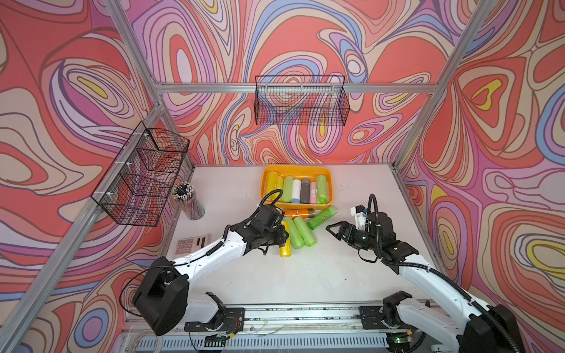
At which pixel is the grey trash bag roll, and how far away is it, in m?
(305, 184), 1.087 m
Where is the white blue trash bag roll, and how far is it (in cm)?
(296, 197), 104.3 cm
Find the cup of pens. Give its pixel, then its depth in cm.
(185, 195), 87.2 cm
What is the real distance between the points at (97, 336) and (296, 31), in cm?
117.6
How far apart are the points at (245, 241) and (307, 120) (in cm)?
71.6
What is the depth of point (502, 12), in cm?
66.4
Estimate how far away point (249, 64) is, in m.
0.864
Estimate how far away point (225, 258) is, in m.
0.525
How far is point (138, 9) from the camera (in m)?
0.716
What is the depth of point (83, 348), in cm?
58.9
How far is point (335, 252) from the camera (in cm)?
90.2
